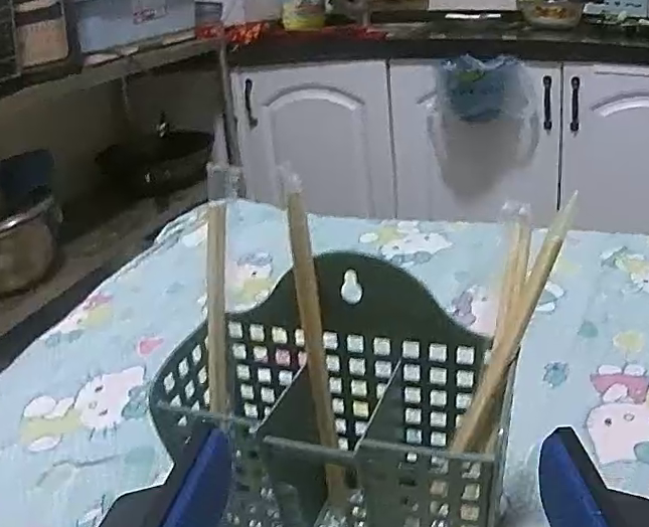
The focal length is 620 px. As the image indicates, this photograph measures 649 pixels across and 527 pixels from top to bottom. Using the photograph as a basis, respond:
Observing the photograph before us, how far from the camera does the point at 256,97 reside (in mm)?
1579

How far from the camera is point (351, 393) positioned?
34.3 cm

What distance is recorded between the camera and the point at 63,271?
1121mm

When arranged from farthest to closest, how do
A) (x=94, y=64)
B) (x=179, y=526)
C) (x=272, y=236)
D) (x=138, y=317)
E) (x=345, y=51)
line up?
1. (x=345, y=51)
2. (x=94, y=64)
3. (x=272, y=236)
4. (x=138, y=317)
5. (x=179, y=526)

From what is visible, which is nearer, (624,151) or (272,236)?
(272,236)

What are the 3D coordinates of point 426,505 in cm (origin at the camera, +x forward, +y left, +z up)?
(26.7, -4.6, -11.2)

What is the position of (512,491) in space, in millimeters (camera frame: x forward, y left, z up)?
(352, -115, -142)

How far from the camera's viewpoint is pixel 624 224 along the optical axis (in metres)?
1.348

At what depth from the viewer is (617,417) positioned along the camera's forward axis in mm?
394

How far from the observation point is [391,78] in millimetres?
1426

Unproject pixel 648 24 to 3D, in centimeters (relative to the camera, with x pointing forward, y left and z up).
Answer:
(146.4, -88.8, 68.2)

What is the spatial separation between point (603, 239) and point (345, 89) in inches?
37.56

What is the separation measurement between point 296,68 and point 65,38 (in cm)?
62.4

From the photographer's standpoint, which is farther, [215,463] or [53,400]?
[53,400]

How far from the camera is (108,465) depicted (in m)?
0.412

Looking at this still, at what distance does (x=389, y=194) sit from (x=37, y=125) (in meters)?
0.929

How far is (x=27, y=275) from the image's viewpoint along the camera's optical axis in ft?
3.422

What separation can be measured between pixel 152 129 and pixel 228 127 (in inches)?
10.20

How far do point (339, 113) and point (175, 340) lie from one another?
1.060 meters

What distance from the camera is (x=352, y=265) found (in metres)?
0.313

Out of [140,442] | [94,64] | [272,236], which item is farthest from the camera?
[94,64]

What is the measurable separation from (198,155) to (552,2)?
3.336 ft
